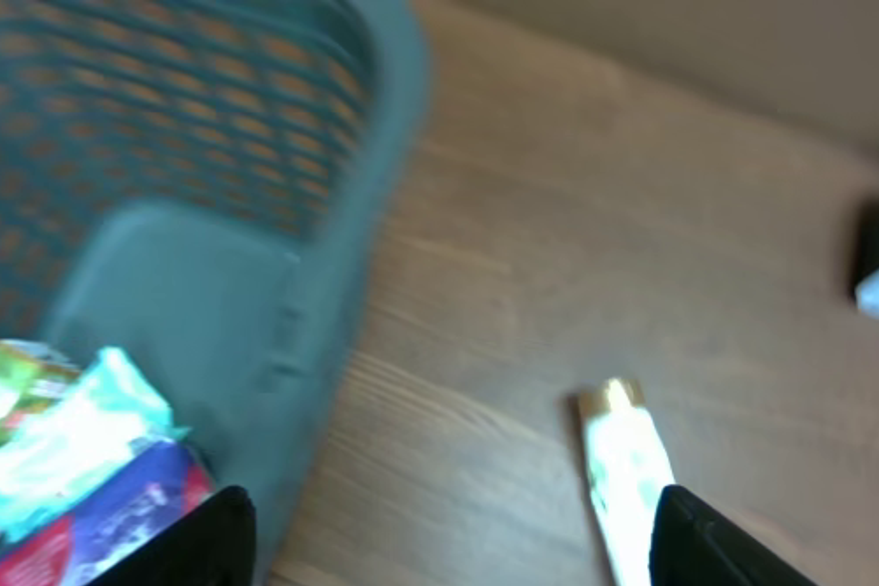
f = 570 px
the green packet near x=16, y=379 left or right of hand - Left
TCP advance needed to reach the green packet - 242 mm
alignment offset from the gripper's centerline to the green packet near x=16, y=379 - 278 mm left, 127 mm down
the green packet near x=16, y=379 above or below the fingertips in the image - Above
